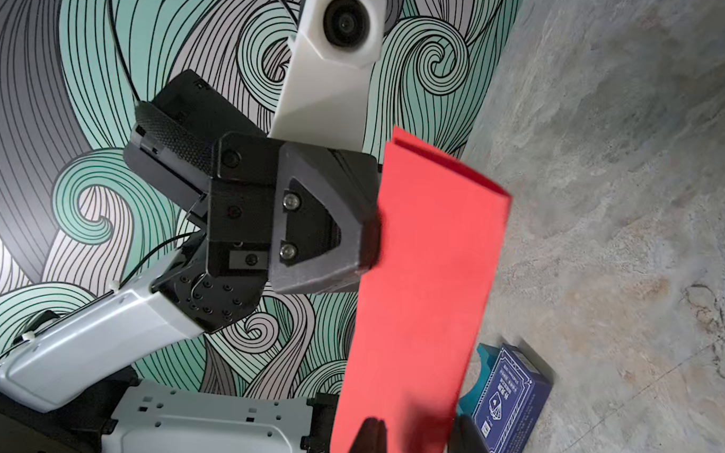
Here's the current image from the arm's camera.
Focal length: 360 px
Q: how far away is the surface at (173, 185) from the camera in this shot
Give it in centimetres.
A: It's roughly 25.2 centimetres from the lens.
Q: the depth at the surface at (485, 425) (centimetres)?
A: Somewhere near 31.9 centimetres.
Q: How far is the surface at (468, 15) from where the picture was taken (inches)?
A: Looks like 25.3 inches.
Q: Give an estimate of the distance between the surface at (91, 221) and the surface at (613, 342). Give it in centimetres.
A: They're about 77.1 centimetres apart.
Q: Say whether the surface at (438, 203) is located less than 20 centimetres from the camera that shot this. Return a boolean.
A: true
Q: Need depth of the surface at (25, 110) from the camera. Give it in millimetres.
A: 623 millimetres.
